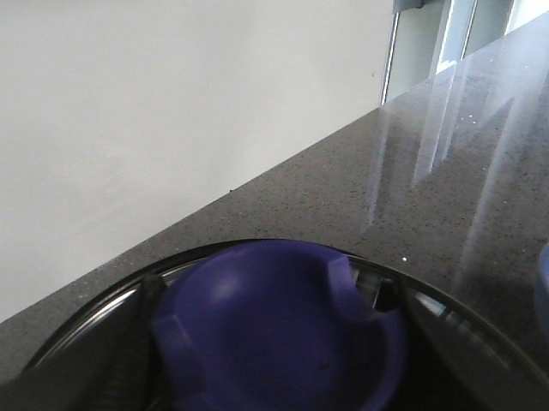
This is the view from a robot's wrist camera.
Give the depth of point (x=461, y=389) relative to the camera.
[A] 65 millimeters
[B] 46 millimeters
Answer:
[A]
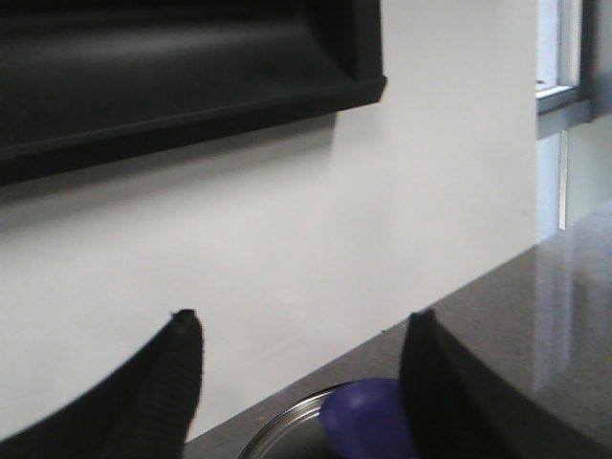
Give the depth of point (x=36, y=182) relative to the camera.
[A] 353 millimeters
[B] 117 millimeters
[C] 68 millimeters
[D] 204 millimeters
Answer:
[A]
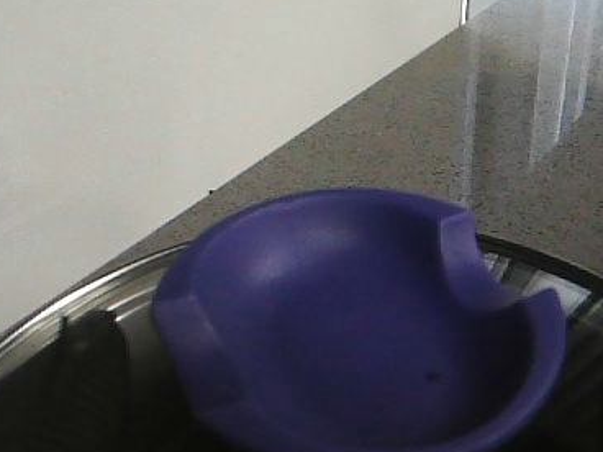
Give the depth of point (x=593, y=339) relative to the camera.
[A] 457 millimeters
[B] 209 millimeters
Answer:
[B]
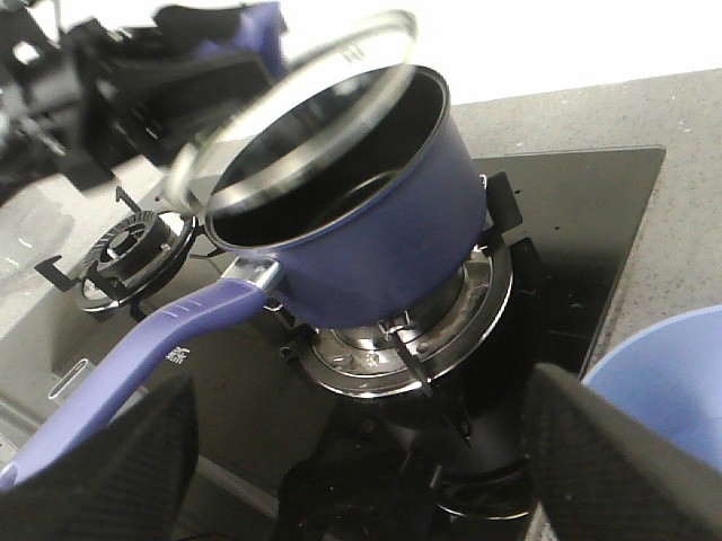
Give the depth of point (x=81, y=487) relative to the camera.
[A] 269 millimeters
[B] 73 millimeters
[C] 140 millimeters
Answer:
[B]
